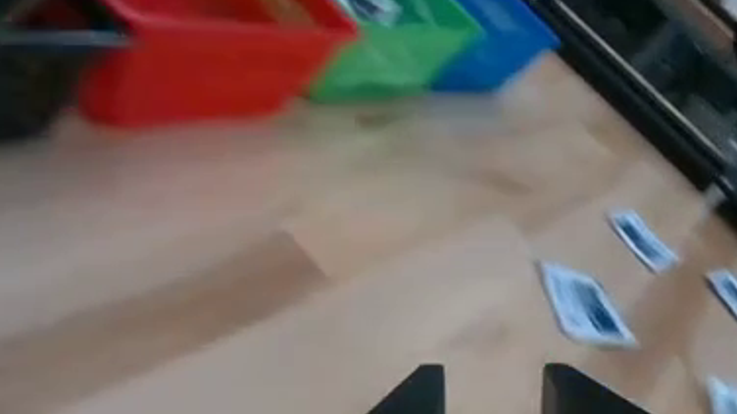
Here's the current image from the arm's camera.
The green bin at (389, 65) closer than 10 cm to the fingertips? (Y/N) Answer: N
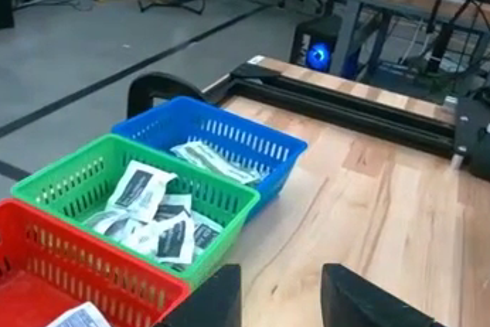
The white paper packet at (84, 324) closer than 30 cm to the fingertips? (Y/N) Answer: Y
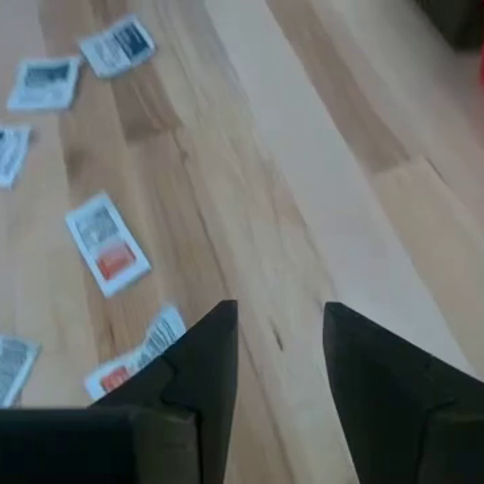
The crinkled white printed packet at (166, 331) closer than 8 cm to the fingertips? (Y/N) Answer: N
